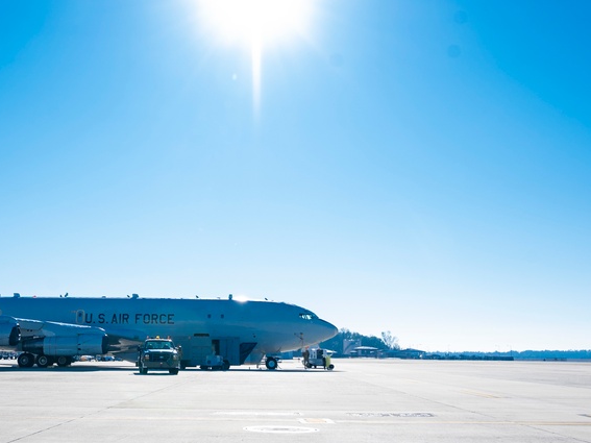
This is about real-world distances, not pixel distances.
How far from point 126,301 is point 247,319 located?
8869mm

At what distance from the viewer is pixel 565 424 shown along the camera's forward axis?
15933mm

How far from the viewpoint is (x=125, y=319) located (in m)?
48.4

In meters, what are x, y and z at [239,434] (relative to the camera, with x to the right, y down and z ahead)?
(-1.03, 3.86, 12.55)

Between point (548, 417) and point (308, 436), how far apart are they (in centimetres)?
773

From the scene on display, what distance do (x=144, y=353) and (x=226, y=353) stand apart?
12508 mm

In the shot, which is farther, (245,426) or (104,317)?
(104,317)

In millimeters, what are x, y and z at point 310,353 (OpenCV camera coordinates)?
(1153, 11616, 61267)

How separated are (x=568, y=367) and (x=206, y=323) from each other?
4258cm

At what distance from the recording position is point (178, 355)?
41.4 m

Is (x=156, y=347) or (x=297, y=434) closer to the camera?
(x=297, y=434)

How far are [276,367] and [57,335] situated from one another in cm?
2023

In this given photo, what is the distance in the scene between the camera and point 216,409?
17.4m

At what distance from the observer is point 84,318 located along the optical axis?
47779 millimetres

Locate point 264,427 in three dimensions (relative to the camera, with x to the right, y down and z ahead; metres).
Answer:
(-0.64, 4.09, 13.74)

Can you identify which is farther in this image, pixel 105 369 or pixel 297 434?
pixel 105 369

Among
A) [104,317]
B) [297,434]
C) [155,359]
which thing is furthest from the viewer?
[104,317]

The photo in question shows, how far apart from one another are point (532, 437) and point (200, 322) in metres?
38.0

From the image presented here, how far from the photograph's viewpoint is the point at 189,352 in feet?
158

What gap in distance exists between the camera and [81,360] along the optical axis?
62.3 m

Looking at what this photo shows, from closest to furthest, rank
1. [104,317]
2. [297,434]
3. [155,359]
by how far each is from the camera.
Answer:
[297,434]
[155,359]
[104,317]

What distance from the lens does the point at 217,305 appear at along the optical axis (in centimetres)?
5044

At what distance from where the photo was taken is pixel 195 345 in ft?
159
